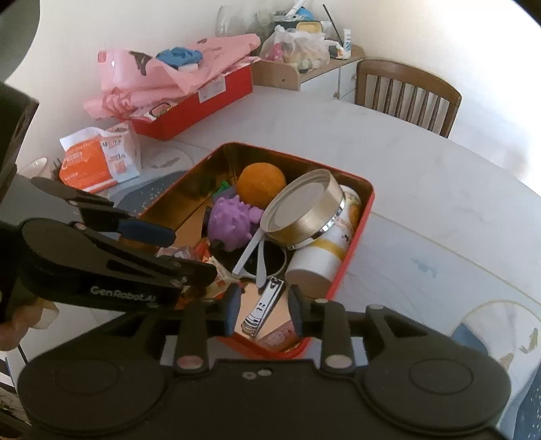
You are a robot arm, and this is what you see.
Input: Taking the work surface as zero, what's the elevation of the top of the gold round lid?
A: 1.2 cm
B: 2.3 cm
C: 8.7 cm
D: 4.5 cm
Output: C
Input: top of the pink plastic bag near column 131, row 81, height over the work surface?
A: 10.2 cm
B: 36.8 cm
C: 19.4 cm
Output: C
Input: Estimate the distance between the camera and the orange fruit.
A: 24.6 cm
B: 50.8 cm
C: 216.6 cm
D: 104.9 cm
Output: A
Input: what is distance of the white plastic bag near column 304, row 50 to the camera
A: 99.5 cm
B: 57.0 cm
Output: B
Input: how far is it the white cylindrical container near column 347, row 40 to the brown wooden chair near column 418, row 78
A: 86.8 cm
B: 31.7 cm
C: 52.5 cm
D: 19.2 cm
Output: B
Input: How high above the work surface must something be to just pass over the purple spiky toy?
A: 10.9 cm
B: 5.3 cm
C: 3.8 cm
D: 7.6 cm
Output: B
